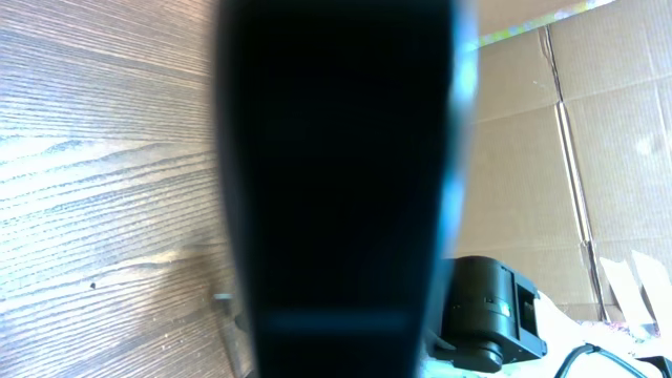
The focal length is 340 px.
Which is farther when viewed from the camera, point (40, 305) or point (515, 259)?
point (515, 259)

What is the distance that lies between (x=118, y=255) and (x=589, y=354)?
442mm

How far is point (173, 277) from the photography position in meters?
0.367

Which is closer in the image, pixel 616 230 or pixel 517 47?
pixel 616 230

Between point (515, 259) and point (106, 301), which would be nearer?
point (106, 301)

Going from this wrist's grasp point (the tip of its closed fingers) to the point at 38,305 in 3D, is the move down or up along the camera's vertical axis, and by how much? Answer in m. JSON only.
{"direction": "down", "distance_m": 0.058}

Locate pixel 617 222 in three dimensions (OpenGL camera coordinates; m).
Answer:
(0.732, -0.084, -0.879)

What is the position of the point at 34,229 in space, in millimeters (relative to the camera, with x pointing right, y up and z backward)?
(-245, -32, -274)

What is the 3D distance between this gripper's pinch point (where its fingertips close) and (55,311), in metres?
0.300

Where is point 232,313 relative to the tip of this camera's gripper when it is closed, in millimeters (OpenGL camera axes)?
(-129, -121, -330)

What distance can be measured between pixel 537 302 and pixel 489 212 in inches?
31.30

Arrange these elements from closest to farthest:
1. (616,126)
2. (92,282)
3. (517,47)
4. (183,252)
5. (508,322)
(508,322) < (92,282) < (183,252) < (616,126) < (517,47)

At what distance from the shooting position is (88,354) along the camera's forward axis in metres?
0.290

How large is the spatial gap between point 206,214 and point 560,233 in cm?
95.1

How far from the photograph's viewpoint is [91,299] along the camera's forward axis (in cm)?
29.9

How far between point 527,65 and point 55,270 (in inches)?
43.20

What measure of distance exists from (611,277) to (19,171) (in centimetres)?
119.3

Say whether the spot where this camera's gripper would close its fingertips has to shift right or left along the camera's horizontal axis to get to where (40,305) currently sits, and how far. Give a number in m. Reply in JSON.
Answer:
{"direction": "left", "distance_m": 0.235}

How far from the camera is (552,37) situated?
0.911m

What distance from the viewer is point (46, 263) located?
27.7cm

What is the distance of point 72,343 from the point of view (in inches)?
11.10

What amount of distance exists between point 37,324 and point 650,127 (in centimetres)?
118.3

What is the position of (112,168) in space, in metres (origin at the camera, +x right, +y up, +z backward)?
(-0.221, 0.021, -0.333)

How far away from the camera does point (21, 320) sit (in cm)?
25.8

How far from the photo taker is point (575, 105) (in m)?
0.900

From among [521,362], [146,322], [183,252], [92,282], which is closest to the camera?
[521,362]

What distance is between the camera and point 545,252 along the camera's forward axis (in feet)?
3.177
